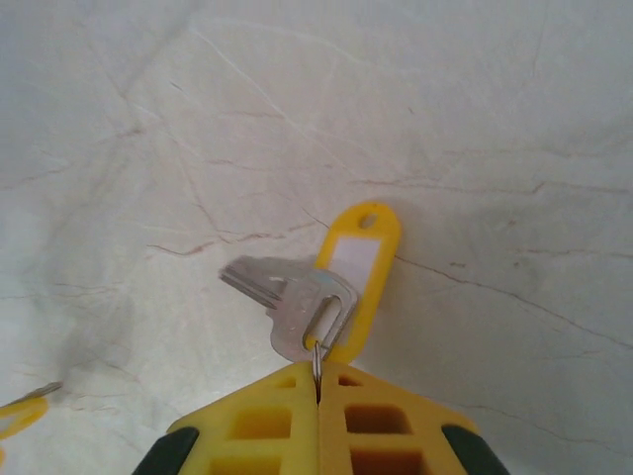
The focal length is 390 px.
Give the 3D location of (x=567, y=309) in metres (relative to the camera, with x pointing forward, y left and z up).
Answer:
(0.096, -0.064, -0.018)

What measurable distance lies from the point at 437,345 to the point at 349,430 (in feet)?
0.147

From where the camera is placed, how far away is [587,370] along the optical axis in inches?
3.71

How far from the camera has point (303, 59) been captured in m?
0.124

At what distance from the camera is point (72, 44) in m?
0.164

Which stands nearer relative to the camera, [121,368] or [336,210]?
[336,210]

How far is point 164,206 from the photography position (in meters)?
0.143

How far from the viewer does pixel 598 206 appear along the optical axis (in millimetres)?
94

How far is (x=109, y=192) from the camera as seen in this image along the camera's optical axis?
15.4 cm

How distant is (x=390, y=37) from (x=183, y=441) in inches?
4.49

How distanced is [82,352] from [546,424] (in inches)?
6.47

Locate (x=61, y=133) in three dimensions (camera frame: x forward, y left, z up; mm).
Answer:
(165, 107, 45)

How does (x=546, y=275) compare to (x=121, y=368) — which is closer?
(x=546, y=275)

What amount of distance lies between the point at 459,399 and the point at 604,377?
0.034 metres

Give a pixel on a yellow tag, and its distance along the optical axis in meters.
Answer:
[365,248], 0.106 meters

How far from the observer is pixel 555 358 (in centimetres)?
9.7

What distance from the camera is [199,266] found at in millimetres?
137

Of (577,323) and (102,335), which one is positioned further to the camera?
(102,335)

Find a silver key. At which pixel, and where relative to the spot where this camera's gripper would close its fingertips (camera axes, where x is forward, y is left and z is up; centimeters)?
[288,291], offset (1.8, 0.8, 2.0)
